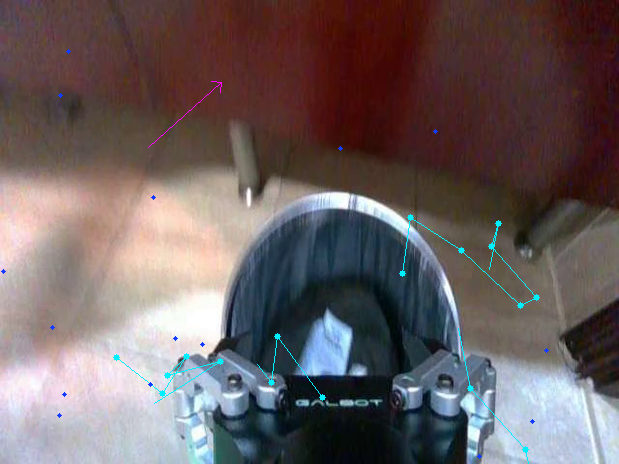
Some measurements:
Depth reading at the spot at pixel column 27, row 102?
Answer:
About 794 millimeters.
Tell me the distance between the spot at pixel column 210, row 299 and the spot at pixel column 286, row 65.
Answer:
About 357 millimeters.
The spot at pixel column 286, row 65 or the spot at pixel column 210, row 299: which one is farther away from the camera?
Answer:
The spot at pixel column 210, row 299.
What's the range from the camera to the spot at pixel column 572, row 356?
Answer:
About 564 millimeters.
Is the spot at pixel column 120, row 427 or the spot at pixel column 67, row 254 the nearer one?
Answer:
The spot at pixel column 120, row 427.
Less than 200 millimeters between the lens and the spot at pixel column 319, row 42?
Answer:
No.
